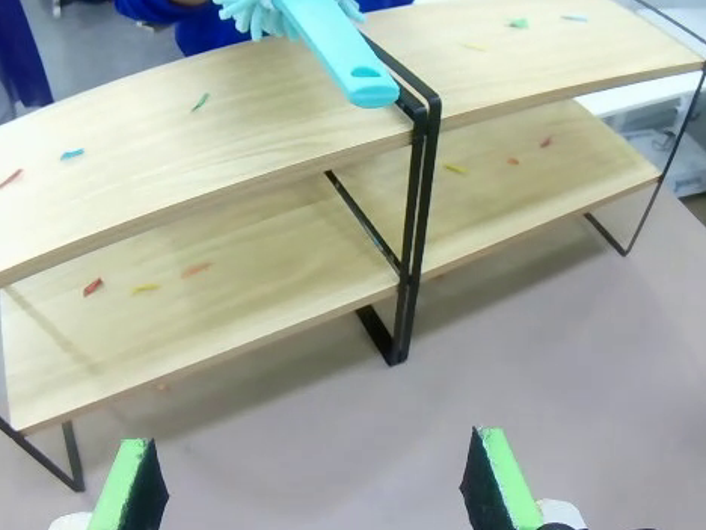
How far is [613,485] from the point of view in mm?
554

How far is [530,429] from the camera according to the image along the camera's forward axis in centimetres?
60.1

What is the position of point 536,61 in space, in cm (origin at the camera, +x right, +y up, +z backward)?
(17.1, 18.8, -46.5)

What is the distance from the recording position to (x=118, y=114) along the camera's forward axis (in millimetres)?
407

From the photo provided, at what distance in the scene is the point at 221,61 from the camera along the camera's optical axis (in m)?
0.456

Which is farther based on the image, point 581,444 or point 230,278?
point 581,444

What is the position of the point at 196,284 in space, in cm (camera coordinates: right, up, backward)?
(-15.4, -1.9, -52.7)

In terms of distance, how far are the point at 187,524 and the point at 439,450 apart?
290 millimetres

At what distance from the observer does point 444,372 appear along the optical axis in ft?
2.126

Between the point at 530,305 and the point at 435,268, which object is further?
the point at 530,305

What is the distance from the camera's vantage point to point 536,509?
10.6 cm

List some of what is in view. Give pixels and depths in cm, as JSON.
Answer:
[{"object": "shelves", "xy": [196, 142], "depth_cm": 37.9}]

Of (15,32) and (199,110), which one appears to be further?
(15,32)

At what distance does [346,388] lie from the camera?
0.633 metres

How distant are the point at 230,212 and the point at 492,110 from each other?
0.309m

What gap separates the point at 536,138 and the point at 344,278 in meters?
0.343

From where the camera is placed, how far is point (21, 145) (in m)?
0.387

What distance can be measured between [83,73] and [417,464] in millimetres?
2884
